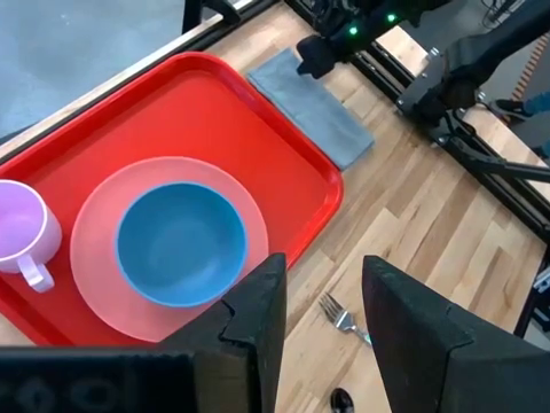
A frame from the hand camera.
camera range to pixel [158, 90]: 58.8 centimeters
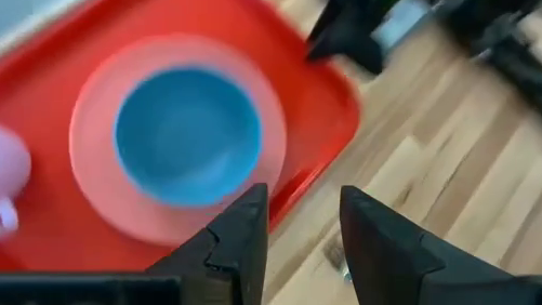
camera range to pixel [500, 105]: 56.3 centimeters
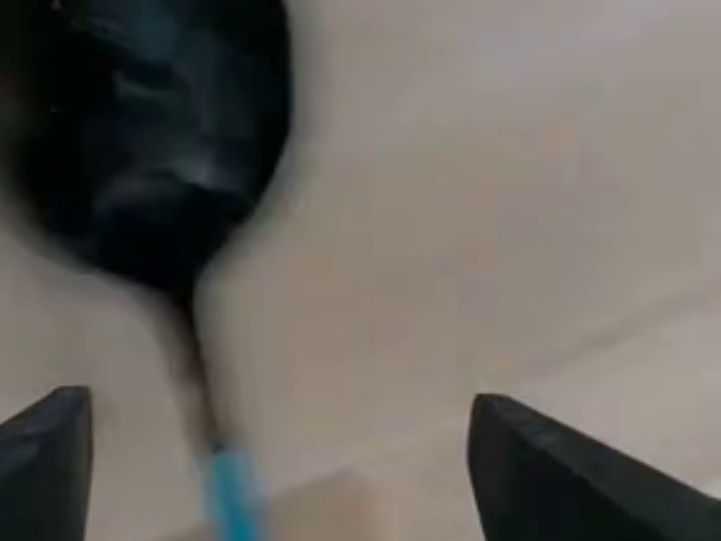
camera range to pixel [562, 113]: 11.3 centimeters
